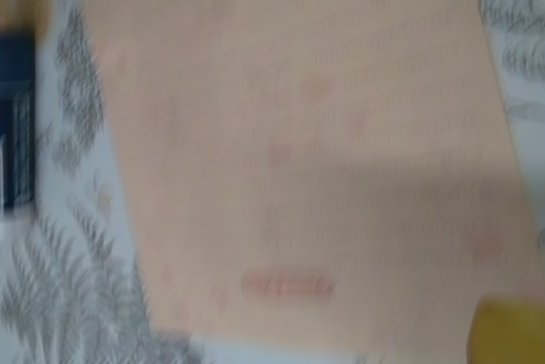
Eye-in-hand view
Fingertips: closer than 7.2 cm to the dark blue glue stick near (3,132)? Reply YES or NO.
NO.
